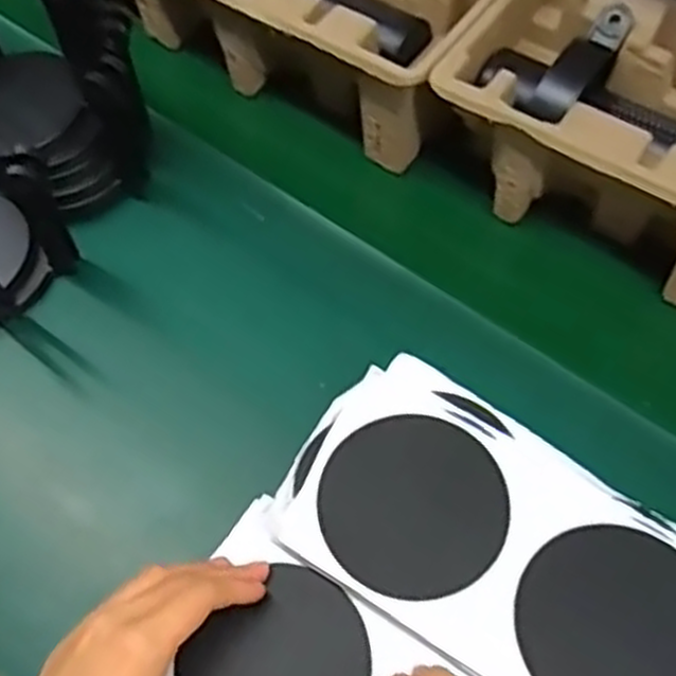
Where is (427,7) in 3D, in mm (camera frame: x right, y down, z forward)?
(61, -227, 585)

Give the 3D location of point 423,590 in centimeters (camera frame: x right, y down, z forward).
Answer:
(4.1, 12.2, 41.0)

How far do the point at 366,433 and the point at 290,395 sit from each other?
10.4 centimetres

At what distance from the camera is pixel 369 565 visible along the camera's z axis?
417mm

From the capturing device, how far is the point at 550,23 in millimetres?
581

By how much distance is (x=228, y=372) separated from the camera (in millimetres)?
560

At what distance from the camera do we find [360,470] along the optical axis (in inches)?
17.27

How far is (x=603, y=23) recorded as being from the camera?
1.794 feet

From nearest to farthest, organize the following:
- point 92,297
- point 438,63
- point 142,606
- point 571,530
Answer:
1. point 142,606
2. point 571,530
3. point 438,63
4. point 92,297

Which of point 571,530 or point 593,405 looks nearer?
point 571,530

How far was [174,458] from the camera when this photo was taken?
1.726 ft

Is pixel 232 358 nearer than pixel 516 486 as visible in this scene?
No

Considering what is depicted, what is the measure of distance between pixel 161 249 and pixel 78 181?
0.072 meters

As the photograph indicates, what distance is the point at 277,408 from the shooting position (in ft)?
1.774

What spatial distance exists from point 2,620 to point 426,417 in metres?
0.264

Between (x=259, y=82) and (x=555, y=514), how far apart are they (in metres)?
0.401

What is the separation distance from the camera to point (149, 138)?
1.910 ft

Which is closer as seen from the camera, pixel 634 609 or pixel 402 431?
pixel 634 609

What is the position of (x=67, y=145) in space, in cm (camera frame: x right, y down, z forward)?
(-18.2, -12.9, 56.0)

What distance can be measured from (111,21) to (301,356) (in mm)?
236

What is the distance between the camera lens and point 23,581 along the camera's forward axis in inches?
18.74

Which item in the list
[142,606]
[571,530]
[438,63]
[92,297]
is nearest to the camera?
[142,606]

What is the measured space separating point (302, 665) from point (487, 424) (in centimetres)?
15.7
